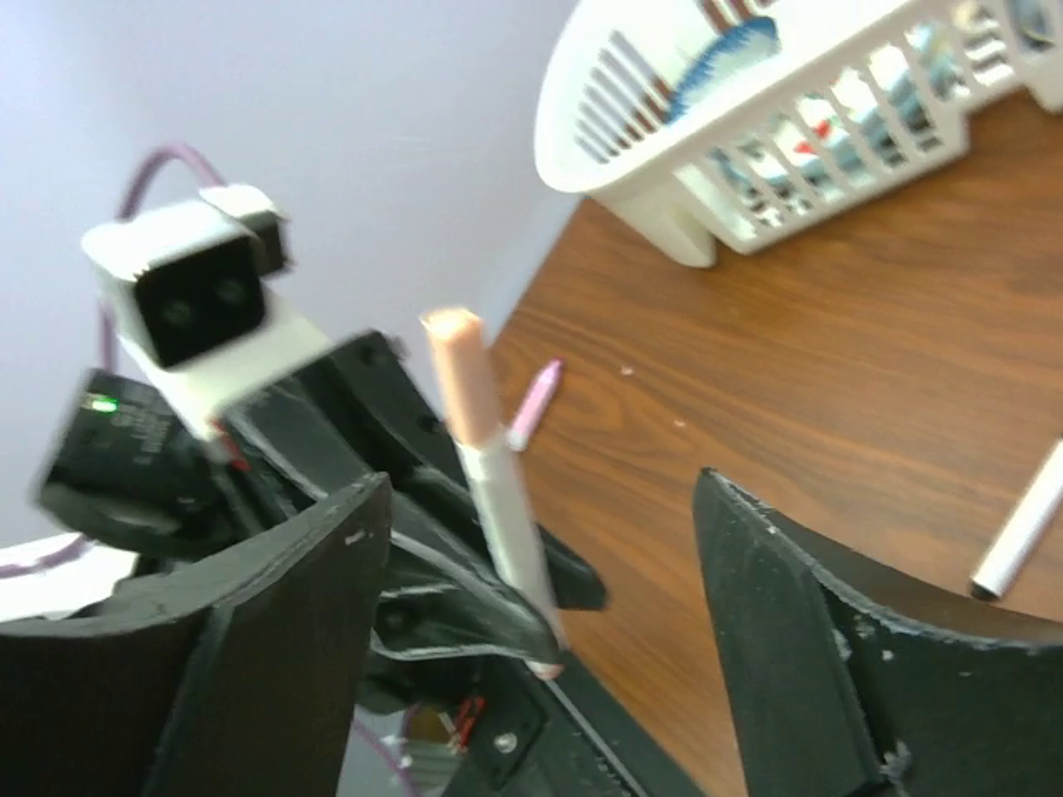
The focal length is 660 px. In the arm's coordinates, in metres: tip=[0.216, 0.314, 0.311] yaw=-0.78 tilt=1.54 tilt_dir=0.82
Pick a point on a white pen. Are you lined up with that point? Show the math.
White pen: pixel (1032, 515)
Going straight down, the gripper lands at: (948, 708)
Error right in the image ≈ 0.070 m
Error up in the image ≈ 0.080 m
Image right, in the arm's axes = (cos(yaw), sin(yaw)) = (cos(-0.78), sin(-0.78)) = (0.711, -0.703)
Image up, in the arm's axes = (-sin(yaw), cos(yaw)) = (0.703, 0.711)
Move = error right × image right + error up × image up = 0.070 × (0.711, -0.703) + 0.080 × (0.703, 0.711) = (0.106, 0.008) m
New position = tip + move = (0.216, 0.314) + (0.106, 0.008) = (0.322, 0.322) m
Distance to move = √(0.106² + 0.008²) = 0.106 m
Lined up (within 0.02 m)? 0.106 ≥ 0.02, so no
